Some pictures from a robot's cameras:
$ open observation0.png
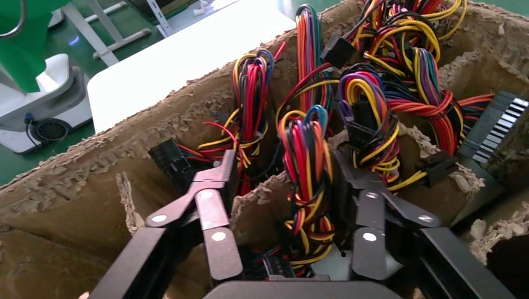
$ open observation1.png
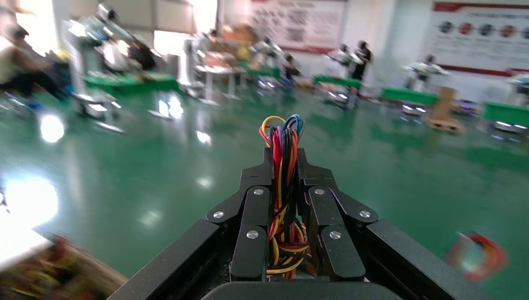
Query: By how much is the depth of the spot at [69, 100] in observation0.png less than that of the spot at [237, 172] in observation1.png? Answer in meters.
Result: 1.17 m.
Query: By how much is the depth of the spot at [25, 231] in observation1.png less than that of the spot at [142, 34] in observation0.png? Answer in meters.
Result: 1.42 m.
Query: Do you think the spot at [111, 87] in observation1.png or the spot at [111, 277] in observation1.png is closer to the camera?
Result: The spot at [111, 277] in observation1.png.
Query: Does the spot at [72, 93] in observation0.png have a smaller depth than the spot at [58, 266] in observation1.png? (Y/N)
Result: N.
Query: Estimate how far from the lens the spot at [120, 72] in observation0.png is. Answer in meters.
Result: 0.78 m.
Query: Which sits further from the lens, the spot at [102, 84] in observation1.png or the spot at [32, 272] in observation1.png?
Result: The spot at [102, 84] in observation1.png.
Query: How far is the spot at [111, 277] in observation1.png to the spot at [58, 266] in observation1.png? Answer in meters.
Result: 0.08 m.
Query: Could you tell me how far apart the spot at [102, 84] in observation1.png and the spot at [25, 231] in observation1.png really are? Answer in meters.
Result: 2.76 m.
